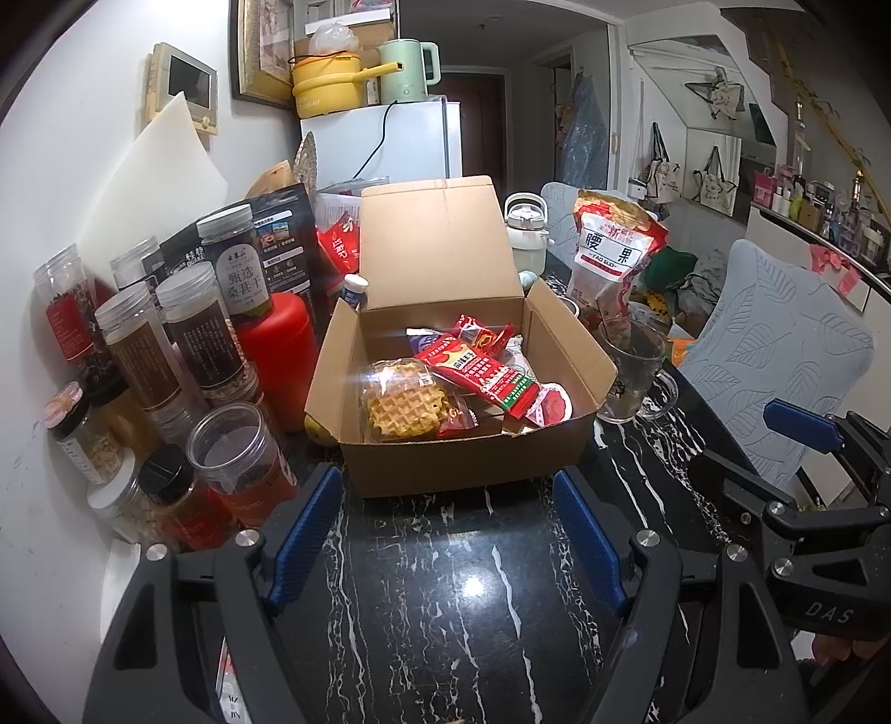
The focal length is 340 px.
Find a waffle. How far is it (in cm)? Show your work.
Location: (406, 403)
Endpoints: (365, 403), (446, 396)
Size in pixels = √((446 - 365)² + (403 - 396)²) = 81 px
Physical size ≈ 9.0 cm
Distance from the camera = focal length · physical size / size in pixels = 340 · 9.0 / 81 = 37.8 cm
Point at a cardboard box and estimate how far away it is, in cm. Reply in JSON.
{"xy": [437, 257], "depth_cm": 48.1}
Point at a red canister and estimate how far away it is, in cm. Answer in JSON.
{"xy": [283, 348], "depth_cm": 33.5}
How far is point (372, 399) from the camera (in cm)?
37.3
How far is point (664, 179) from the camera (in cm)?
154.0
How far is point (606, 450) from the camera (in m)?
0.360
